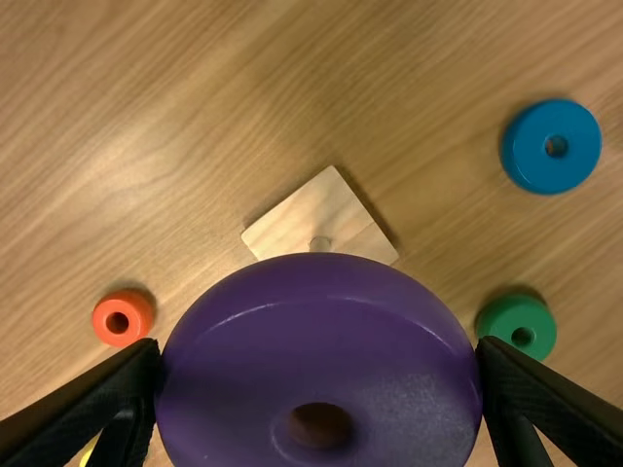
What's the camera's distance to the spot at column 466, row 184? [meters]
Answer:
The camera is 0.287 m from the spot at column 466, row 184.
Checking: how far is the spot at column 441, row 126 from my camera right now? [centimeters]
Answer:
It's roughly 28.1 cm from the lens.
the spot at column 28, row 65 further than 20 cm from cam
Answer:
yes
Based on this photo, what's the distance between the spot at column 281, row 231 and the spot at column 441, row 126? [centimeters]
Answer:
Roughly 14.1 cm in a straight line.
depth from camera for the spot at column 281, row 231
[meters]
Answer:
It's roughly 0.272 m from the lens.
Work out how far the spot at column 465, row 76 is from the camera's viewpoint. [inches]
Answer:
The depth is 10.9 in.
